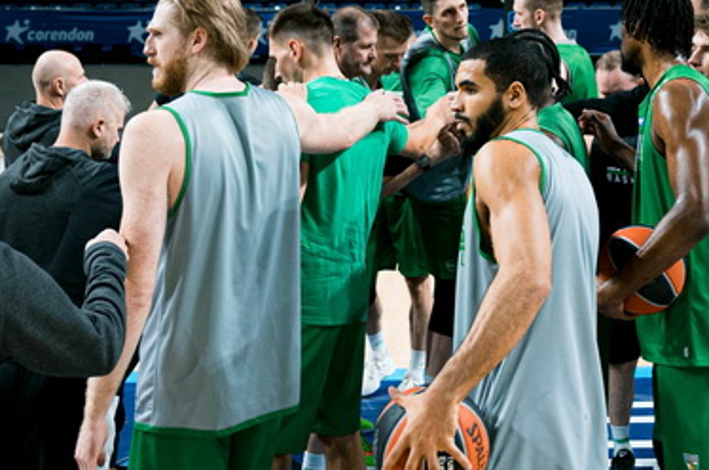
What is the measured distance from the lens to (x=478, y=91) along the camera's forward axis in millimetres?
2589

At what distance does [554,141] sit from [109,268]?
1053 mm

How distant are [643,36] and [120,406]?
2242 millimetres

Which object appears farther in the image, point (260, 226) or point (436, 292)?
point (436, 292)

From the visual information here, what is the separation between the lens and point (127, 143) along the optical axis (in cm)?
252

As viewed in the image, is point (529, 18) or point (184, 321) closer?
point (184, 321)

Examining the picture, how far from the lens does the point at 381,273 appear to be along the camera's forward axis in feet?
28.3

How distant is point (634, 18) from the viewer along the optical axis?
3138mm

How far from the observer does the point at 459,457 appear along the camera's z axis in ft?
7.49

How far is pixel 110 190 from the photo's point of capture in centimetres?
320

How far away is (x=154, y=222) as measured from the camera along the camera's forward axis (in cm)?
248

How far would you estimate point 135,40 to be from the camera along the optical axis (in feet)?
53.4

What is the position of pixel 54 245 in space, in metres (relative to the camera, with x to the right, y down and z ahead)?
(-0.87, 0.03, 3.28)

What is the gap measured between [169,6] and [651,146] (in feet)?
4.39

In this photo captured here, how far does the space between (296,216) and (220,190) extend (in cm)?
29

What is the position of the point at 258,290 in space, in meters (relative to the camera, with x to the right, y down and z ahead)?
(-0.23, 0.14, 2.74)

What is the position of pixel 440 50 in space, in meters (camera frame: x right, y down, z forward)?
(0.38, -0.82, 4.99)

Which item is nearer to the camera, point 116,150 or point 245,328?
point 245,328

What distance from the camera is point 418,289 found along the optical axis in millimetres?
5691

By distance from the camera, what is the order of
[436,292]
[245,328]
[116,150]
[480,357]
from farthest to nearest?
[436,292] → [116,150] → [245,328] → [480,357]

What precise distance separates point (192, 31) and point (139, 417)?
928 mm

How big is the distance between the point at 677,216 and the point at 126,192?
1.35 meters

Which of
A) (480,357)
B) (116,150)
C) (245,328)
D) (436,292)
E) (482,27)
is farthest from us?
(482,27)
